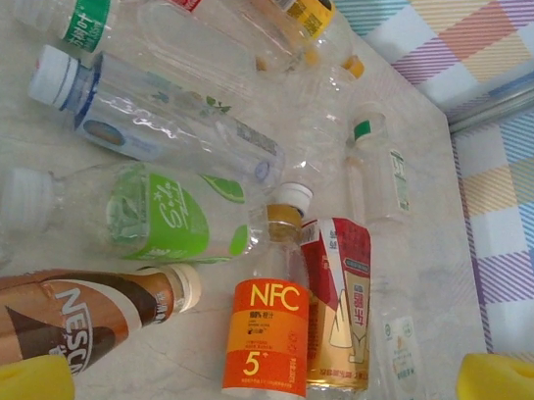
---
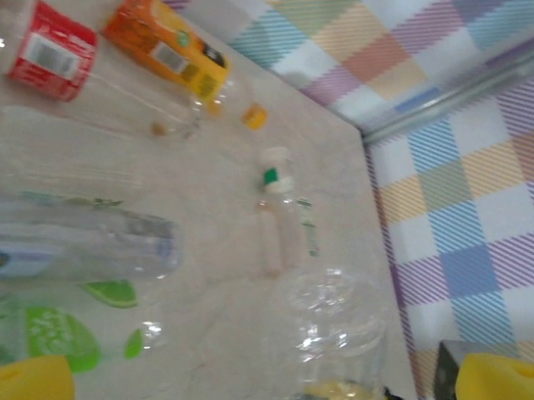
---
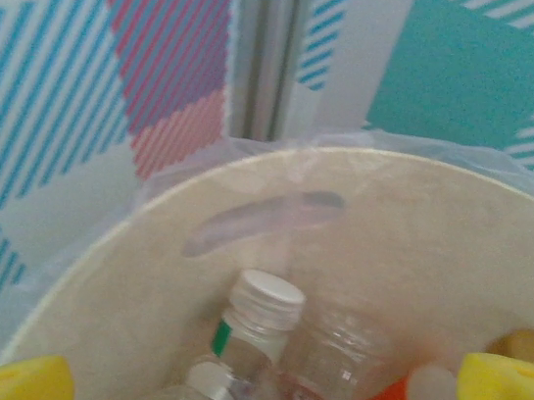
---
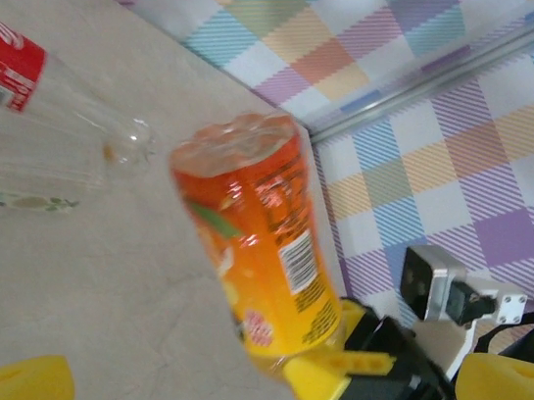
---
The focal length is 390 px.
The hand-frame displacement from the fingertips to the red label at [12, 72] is 17.1 centimeters left, 5.5 centimeters up and 21.4 centimeters forward.
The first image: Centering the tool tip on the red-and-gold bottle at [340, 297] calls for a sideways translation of 6.3 centimeters right.
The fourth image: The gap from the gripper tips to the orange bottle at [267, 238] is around 8.5 centimeters.
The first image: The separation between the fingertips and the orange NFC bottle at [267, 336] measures 17.0 centimeters.
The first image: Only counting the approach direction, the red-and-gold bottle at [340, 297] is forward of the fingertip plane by 18.3 centimeters.
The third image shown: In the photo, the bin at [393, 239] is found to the right of the gripper.
